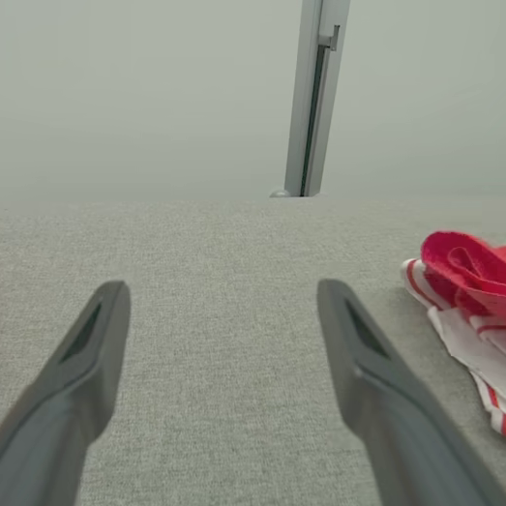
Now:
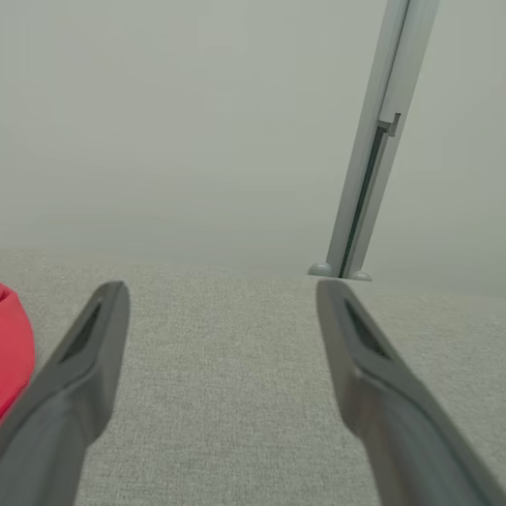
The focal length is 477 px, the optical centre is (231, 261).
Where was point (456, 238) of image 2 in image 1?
[409, 148]
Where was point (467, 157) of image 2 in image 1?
[412, 63]
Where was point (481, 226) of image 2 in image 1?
[432, 133]
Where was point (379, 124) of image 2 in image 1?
[320, 40]
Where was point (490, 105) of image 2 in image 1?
[428, 6]
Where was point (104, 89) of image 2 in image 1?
[30, 35]
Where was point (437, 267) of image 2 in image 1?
[394, 180]
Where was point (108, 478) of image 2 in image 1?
hidden
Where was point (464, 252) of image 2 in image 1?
[419, 161]
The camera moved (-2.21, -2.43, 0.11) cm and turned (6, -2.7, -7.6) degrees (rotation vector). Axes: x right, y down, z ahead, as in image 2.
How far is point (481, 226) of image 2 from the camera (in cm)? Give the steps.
In image 1: (432, 133)
Lens distortion: small
With the camera's turn undone = (432, 133) rotated by (-6, 2.7, 7.6) degrees = (467, 212)
Disparity in x = 467 − 481 = -14 px
Pixels from centre = 467 − 231 = 236 px
Depth = (focal length × move right − pixels from centre × move ahead) ÷ disparity = (477 × (-2.21) − 236 × 0.11) ÷ (-14) = (-1054.17 − 25.96) ÷ (-14) = -1080.13 ÷ (-14) = 77.2 cm
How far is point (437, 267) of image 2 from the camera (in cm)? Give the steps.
In image 1: (394, 180)
Lens distortion: small
With the camera's turn undone = (394, 180) rotated by (-6, 2.7, 7.6) degrees = (424, 253)
Disparity in y = 253 − 267 = -14 px
Pixels from centre = 253 − 261 = -8 px
Depth = (focal length × move down − pixels from centre × move ahead) ÷ disparity = (477 × (-2.43) − (-8) × 0.11) ÷ (-14) = (-1159.11 − (-0.88)) ÷ (-14) = -1158.23 ÷ (-14) = 82.7 cm
